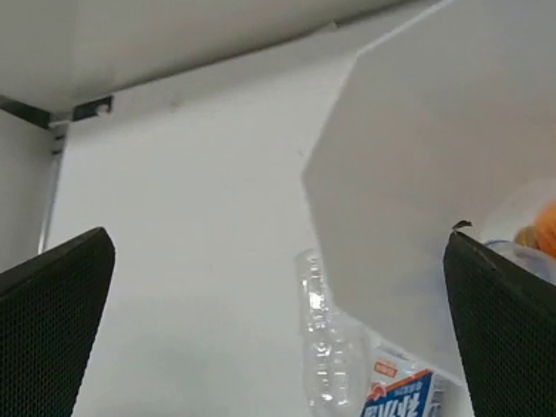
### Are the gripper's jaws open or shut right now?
The gripper is open, with a wide gap between its two dark fingers.

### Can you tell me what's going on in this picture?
Two dark, textured gripper fingers reach over a white surface holding a clear plastic bottle and a blue, white and orange package, with a large pale panel and some orange items at the right.

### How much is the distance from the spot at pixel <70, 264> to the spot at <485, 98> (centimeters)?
34.1 centimetres

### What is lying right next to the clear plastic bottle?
A blue, white and orange package

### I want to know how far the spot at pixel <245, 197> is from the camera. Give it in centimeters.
75.0 centimetres

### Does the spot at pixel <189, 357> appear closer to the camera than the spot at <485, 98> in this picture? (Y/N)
N

